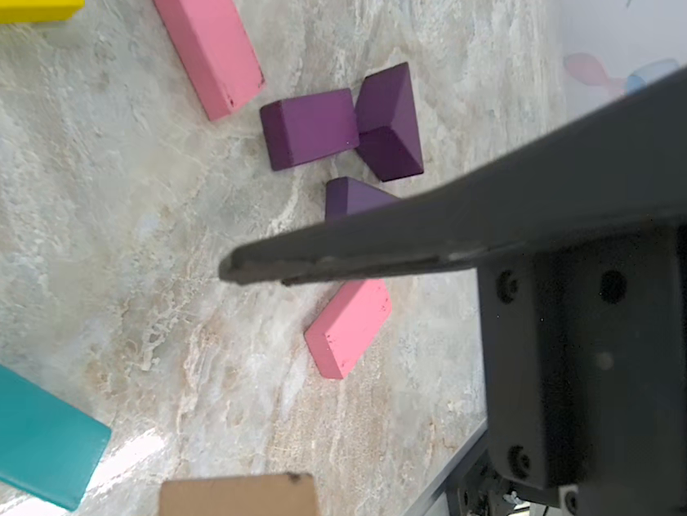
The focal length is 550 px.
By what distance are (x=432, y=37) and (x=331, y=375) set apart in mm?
240

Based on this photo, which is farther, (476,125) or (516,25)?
(516,25)

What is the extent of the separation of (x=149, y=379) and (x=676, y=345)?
0.171m

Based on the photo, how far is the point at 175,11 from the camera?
222 mm

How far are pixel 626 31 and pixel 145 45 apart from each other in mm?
573

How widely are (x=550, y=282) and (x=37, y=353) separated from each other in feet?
0.518

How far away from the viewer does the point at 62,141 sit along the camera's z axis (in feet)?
0.615

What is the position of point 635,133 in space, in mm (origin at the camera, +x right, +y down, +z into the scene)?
(41, -16, 91)

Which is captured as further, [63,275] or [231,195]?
[231,195]

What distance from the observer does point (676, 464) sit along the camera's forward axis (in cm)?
11.2

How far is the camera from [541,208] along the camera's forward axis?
0.295 ft

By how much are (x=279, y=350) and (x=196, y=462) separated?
0.069m

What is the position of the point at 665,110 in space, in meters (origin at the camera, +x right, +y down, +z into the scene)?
(0.044, -0.019, 0.091)

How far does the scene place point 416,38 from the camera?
1.298ft

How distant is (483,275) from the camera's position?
0.148 meters

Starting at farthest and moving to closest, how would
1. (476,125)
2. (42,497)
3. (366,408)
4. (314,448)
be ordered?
(476,125), (366,408), (314,448), (42,497)

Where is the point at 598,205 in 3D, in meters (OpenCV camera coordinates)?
(0.036, -0.006, 0.090)

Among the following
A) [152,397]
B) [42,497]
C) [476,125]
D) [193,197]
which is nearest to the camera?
[42,497]

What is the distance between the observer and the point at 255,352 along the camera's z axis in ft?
0.844

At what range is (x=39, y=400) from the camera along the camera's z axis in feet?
0.516

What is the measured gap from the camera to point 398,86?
1.059ft

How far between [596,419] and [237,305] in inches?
6.32

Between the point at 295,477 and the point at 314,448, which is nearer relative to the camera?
the point at 295,477
